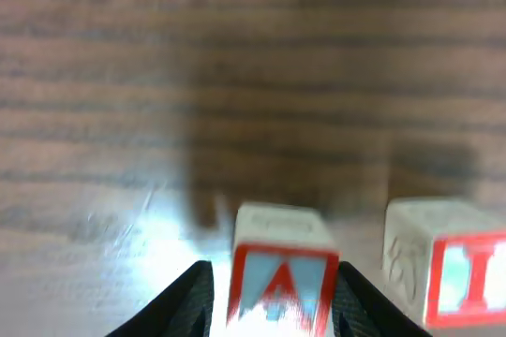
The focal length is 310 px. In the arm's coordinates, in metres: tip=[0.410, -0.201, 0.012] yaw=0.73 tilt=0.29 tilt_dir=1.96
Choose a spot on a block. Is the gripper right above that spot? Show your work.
Block: at (283, 280)
Spot straight below the gripper: (267, 276)
Gap right in the picture ≈ 0.004 m
Gap up in the picture ≈ 0.004 m
Picture right, in the arm's axes = (cos(yaw), sin(yaw)) = (cos(0.73), sin(0.73)) = (0.745, 0.667)
Picture up, in the arm's axes = (-sin(yaw), cos(yaw)) = (-0.667, 0.745)
Move = gap right × picture right + gap up × picture up = 0.004 × (0.745, 0.667) + 0.004 × (-0.667, 0.745) = (0.000, 0.006) m
New position = tip + move = (0.410, -0.201) + (0.000, 0.006) = (0.410, -0.195) m
Distance to move = √(0.000² + 0.006²) = 0.006 m
Lined up (within 0.02 m)? 0.006 < 0.02, so yes
